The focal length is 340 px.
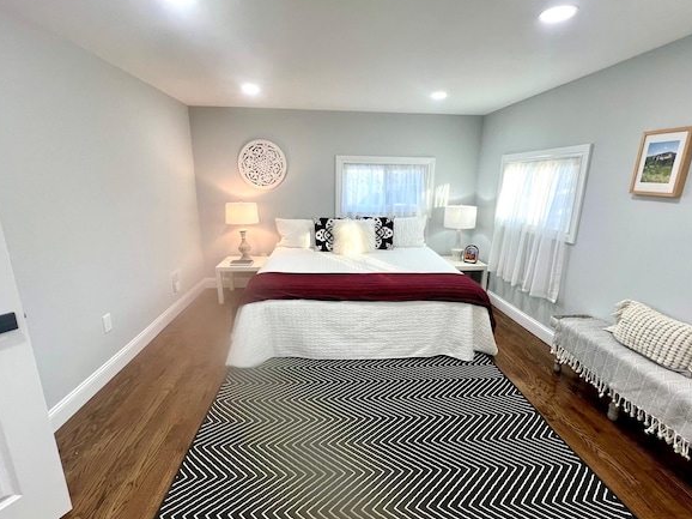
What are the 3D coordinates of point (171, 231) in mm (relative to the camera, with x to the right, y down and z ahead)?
(-1777, -275, 3497)

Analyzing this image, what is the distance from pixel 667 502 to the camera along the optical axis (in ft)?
4.96

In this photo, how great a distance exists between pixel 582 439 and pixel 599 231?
4.86 ft

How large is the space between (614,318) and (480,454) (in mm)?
1405

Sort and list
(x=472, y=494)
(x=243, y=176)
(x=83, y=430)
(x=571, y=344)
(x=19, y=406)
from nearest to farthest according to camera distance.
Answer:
(x=19, y=406) < (x=472, y=494) < (x=83, y=430) < (x=571, y=344) < (x=243, y=176)

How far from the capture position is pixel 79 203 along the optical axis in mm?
2195

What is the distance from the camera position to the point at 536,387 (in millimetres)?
2404

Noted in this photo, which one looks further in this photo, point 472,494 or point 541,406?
point 541,406

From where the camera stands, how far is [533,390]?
2377 mm

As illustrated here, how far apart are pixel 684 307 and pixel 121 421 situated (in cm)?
334

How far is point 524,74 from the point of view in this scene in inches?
103

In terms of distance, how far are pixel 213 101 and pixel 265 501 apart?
12.2 ft

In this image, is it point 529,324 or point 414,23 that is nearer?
point 414,23

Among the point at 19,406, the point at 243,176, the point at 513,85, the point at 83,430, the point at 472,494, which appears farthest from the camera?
the point at 243,176

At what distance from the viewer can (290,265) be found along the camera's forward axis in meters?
3.16

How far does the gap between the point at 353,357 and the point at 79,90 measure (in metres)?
2.62

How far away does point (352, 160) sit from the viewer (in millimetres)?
4231

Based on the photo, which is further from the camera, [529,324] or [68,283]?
[529,324]

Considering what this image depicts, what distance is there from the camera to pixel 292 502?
5.01ft

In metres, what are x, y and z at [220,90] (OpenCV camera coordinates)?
(-1.16, -1.56, 3.21)

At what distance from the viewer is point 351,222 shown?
3.83 metres

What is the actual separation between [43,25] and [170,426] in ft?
7.68

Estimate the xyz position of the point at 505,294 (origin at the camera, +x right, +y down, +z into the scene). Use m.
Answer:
(1.81, 0.40, 3.81)
